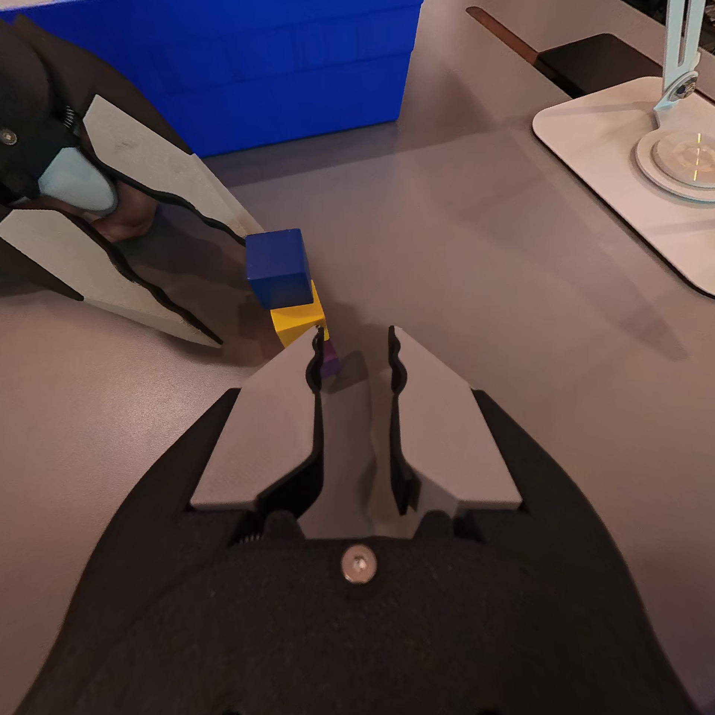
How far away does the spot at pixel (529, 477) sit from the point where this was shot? 6.8 centimetres
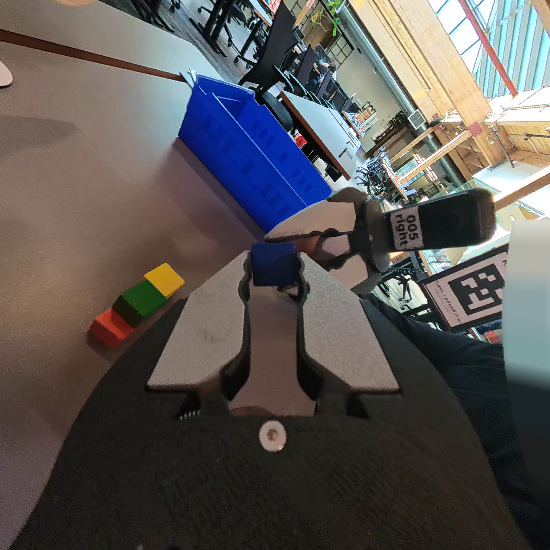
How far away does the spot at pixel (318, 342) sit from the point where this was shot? 7.6 centimetres
